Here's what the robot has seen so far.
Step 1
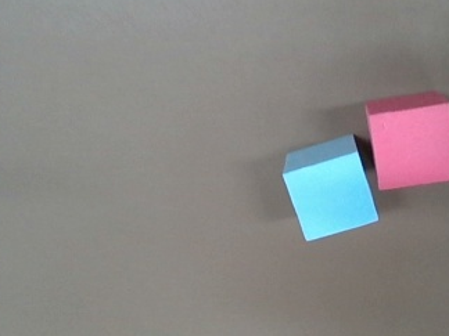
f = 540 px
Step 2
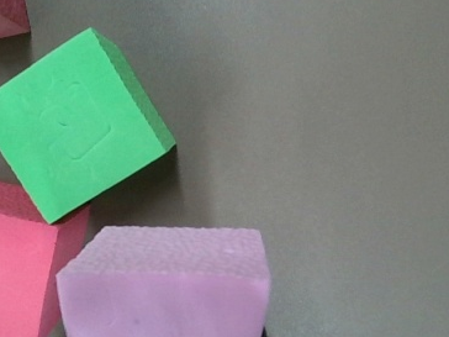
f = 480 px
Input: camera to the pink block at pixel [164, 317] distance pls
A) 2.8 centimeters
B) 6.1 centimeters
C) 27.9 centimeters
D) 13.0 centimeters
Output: D
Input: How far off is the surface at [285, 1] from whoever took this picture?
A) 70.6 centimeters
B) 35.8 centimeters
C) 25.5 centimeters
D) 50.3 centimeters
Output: C
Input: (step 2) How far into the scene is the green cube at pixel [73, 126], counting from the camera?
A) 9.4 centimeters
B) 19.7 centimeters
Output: B
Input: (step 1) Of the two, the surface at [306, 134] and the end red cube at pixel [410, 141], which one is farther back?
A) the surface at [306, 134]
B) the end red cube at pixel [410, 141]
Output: A
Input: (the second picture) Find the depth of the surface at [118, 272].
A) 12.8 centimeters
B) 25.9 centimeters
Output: A
